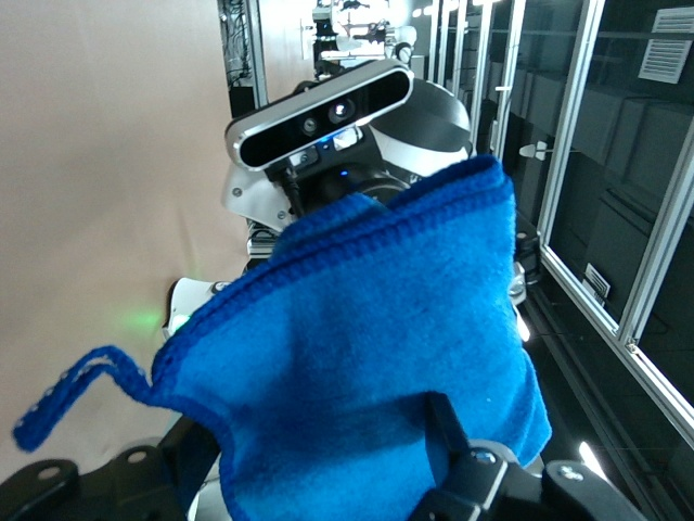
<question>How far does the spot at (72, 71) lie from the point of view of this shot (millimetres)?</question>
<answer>647 mm or so.</answer>
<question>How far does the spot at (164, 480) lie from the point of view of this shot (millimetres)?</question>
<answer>96 mm or so.</answer>
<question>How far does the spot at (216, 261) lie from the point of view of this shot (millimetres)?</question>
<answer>1296 mm or so.</answer>
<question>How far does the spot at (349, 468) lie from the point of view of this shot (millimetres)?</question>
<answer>147 mm or so.</answer>
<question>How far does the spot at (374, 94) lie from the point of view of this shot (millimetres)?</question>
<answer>213 mm or so.</answer>
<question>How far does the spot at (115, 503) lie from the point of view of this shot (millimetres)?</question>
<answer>97 mm or so.</answer>
